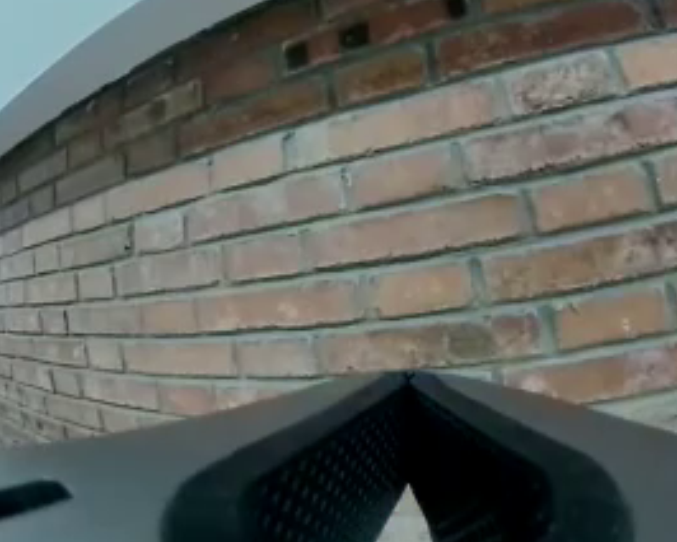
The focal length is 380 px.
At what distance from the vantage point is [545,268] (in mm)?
329

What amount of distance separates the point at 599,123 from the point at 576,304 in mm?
174

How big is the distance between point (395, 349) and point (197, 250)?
0.284 m

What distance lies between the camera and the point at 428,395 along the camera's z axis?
3.85 inches

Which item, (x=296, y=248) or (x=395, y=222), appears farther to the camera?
(x=296, y=248)

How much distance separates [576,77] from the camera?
0.947 feet

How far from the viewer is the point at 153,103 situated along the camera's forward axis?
0.526 m

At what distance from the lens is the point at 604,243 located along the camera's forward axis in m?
0.302

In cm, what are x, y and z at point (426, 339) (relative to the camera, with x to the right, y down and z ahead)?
(8.6, 7.1, 38.8)

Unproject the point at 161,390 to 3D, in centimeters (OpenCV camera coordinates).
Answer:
(-26.0, 18.0, 57.1)

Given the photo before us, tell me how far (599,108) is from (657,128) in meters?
0.061

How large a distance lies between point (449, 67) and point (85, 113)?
0.631 meters

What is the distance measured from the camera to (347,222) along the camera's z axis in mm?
412

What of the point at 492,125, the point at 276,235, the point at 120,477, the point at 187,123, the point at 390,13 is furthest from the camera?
the point at 187,123

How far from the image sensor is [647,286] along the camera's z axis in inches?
11.37

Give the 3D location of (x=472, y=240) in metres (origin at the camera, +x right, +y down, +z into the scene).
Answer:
(0.127, -0.027, 0.356)

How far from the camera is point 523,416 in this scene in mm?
81

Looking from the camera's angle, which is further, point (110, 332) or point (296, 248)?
point (110, 332)

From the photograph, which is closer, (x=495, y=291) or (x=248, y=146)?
(x=495, y=291)

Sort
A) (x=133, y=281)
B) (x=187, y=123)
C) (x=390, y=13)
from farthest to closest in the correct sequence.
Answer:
(x=133, y=281)
(x=187, y=123)
(x=390, y=13)

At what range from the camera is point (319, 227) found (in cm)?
42.7

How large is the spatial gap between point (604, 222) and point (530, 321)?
11.7 cm

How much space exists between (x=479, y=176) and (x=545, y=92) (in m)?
0.107
